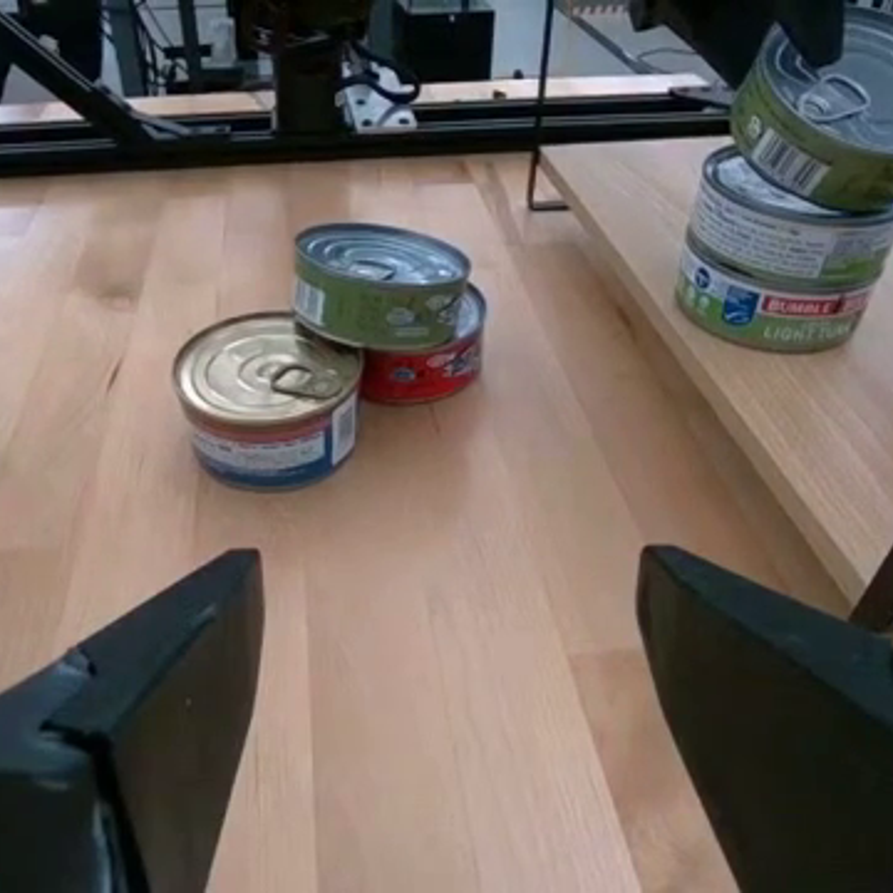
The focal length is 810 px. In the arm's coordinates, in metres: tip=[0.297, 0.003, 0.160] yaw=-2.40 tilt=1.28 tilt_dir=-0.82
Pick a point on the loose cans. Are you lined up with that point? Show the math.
Loose cans: pixel (291, 398)
Going straight down, the gripper lands: below the picture
Error right in the picture ≈ -0.047 m
Error up in the picture ≈ 0.214 m
Picture right, in the arm's axes = (cos(yaw), sin(yaw)) = (cos(-2.40), sin(-2.40)) = (-0.737, -0.675)
Picture up, in the arm's axes = (-sin(yaw), cos(yaw)) = (0.675, -0.737)
Move = error right × picture right + error up × picture up = -0.047 × (-0.737, -0.675) + 0.214 × (0.675, -0.737) = (0.179, -0.126) m
New position = tip + move = (0.297, 0.003) + (0.179, -0.126) = (0.476, -0.123) m
Distance to move = √(0.179² + (-0.126)²) = 0.219 m
Lined up (within 0.02 m)? 0.219 ≥ 0.02, so no
